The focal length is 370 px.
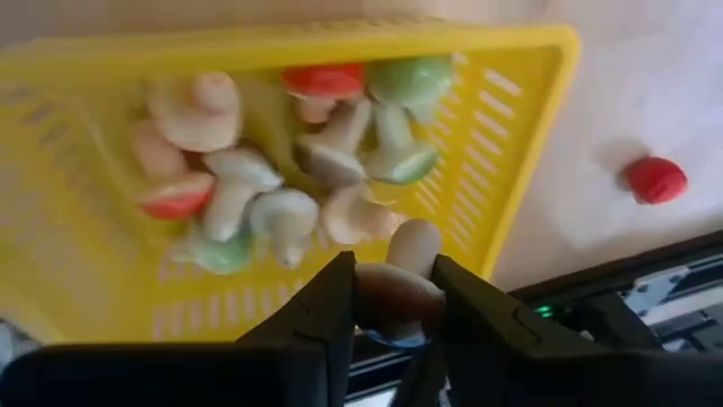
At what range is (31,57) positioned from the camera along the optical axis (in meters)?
0.07

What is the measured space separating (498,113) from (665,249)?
1.000 feet

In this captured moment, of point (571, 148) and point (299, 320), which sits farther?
point (571, 148)

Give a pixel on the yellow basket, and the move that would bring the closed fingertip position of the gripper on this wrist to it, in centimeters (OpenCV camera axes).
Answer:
(514, 124), offset (3.4, -4.3, 0.1)

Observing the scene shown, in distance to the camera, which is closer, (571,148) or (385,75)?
(385,75)

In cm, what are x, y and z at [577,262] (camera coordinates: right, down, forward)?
(17.5, 4.6, 29.8)

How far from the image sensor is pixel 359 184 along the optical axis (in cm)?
14.7

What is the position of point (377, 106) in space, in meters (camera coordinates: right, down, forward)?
(0.005, -0.035, 0.130)

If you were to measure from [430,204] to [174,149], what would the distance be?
105 millimetres

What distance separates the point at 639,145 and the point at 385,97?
186 mm

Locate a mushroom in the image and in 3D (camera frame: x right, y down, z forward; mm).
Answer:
(394, 277), at (7, 17, 89)

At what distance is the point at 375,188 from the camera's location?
0.17 meters

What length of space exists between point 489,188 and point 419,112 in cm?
3.7

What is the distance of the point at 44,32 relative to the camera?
106 millimetres

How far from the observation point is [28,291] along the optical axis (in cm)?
10.0

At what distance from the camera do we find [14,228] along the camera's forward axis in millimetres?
96

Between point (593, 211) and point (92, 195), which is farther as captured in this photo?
point (593, 211)

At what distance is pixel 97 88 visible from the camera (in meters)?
0.12

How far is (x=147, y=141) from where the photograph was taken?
0.398 ft
